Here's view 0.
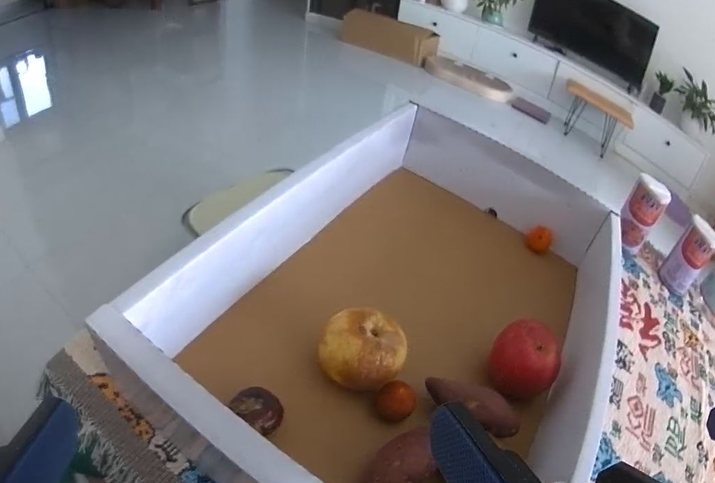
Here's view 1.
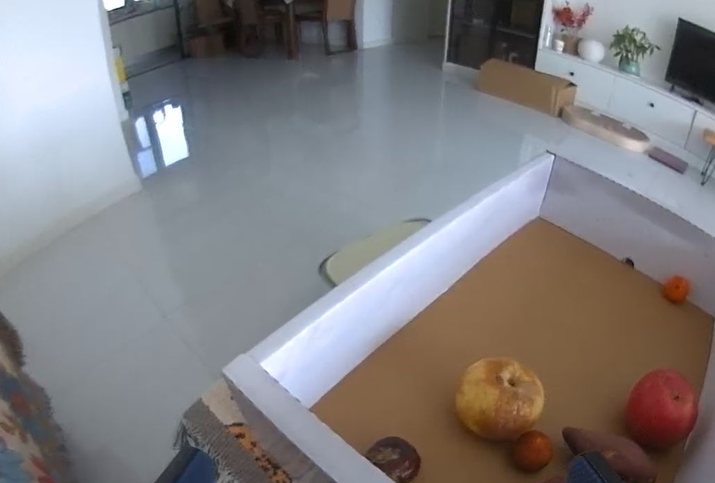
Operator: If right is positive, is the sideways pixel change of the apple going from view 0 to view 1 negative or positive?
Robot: positive
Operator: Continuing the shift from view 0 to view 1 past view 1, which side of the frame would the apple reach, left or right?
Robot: right
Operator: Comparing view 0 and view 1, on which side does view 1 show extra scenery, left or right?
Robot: left
